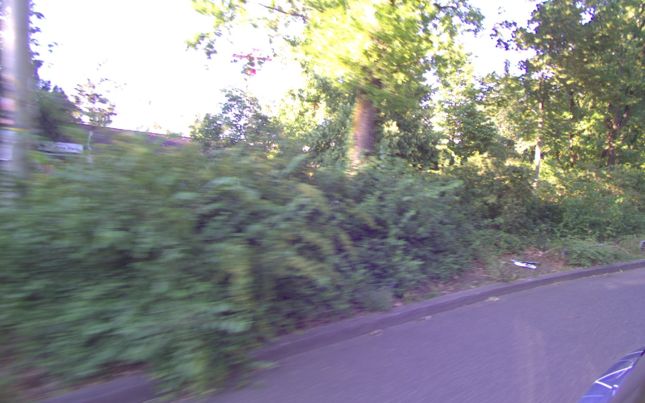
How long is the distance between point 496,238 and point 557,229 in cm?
340

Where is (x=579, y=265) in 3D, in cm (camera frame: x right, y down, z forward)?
(502, 121, 766)

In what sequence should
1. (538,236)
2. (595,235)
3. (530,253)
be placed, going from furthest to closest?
(595,235)
(538,236)
(530,253)

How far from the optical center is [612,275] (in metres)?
7.45

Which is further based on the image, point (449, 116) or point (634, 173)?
point (449, 116)

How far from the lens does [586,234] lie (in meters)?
10.1

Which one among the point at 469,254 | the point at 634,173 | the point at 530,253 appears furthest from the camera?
the point at 634,173

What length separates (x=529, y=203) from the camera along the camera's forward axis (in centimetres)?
961

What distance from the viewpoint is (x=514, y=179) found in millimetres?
9770

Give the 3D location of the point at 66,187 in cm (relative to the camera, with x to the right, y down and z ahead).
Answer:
(-241, -13, 343)

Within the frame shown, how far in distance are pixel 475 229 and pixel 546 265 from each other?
1.47m

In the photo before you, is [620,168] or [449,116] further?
[449,116]

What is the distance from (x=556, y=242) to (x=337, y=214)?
19.3 ft

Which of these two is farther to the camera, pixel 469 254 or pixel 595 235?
pixel 595 235

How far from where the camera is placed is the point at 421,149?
22.4m

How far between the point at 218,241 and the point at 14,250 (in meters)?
1.74

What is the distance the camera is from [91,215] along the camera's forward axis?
307cm

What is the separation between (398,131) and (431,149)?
2411 millimetres

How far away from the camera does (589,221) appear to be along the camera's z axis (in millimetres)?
10190

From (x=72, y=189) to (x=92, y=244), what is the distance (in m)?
0.56

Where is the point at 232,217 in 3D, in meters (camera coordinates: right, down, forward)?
(-0.95, 0.16, 3.92)

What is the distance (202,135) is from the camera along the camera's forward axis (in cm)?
2589

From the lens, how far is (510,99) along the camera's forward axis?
11.3 meters
